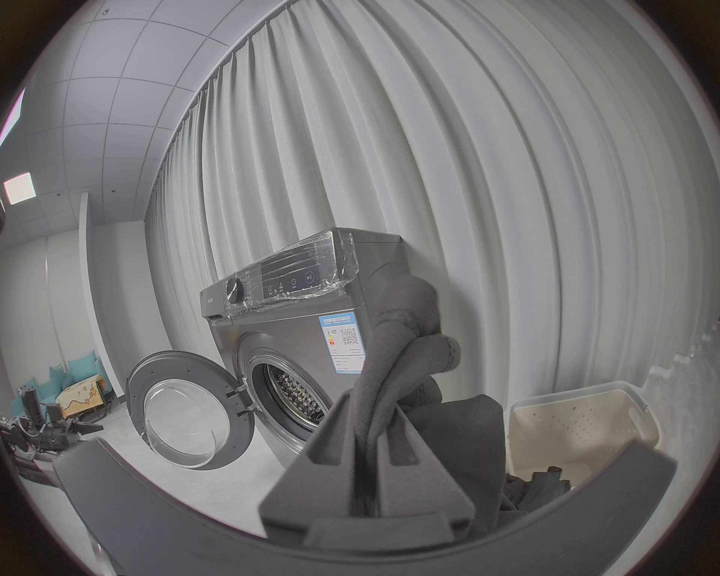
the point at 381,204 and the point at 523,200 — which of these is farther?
the point at 381,204

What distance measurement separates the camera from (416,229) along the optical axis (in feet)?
2.059

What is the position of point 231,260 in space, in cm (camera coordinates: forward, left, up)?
(110.7, 82.9, 17.5)

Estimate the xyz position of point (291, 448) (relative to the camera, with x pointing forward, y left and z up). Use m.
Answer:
(0.518, 0.232, -0.543)

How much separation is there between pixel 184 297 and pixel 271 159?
1.863 metres

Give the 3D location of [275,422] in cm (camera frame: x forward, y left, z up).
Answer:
(52.6, 27.8, -44.3)

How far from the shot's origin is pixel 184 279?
61.72 inches

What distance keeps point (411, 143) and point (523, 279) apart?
63.0 cm

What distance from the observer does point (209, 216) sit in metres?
1.089

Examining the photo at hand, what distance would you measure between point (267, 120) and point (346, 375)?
132.7cm

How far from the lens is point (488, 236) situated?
552 millimetres

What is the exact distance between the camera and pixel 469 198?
52.4 cm

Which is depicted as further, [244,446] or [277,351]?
[244,446]

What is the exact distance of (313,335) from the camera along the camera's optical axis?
336mm

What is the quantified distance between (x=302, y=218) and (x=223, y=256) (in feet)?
2.322

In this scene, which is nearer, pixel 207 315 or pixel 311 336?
pixel 311 336

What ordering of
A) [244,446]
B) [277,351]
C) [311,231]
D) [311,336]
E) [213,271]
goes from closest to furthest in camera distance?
[311,336] → [277,351] → [244,446] → [311,231] → [213,271]

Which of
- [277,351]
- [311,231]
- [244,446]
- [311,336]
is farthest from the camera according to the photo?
[311,231]

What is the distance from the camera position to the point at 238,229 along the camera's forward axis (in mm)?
1029

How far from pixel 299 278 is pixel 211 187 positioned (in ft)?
4.516

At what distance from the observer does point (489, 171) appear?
52.3 centimetres

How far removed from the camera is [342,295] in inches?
11.53

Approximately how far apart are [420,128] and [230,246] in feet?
3.868
